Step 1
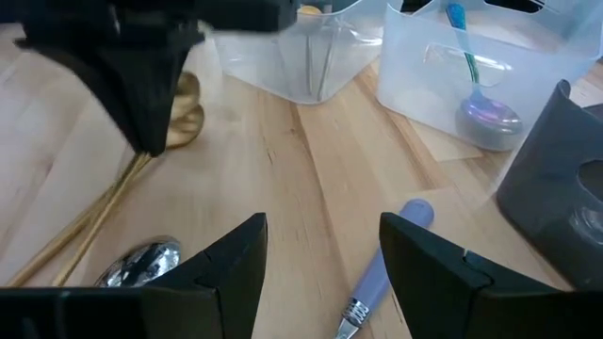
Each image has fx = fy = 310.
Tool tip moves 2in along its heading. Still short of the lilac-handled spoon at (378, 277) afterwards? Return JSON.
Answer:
{"estimate": false}
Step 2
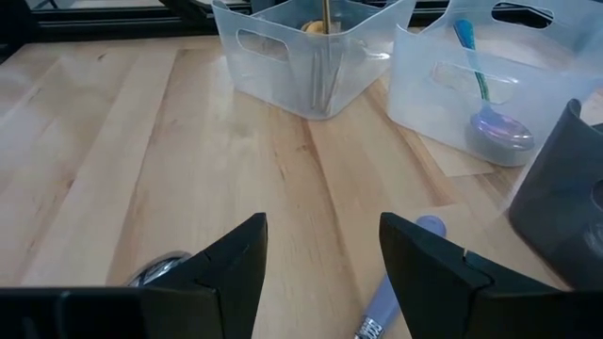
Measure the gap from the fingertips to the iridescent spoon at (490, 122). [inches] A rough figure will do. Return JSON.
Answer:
{"estimate_in": 7}
